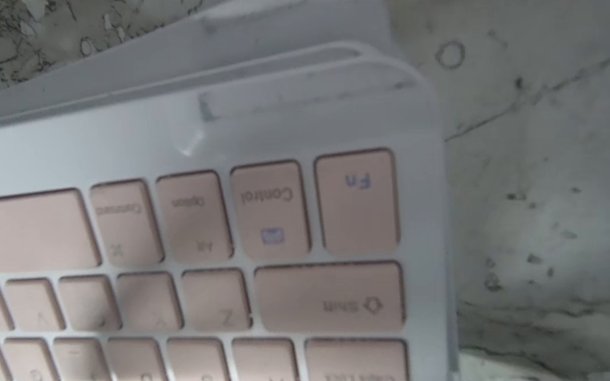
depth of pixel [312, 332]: 3.3 inches
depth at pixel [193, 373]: 3.6 inches
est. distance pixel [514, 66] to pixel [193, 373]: 3.9 inches
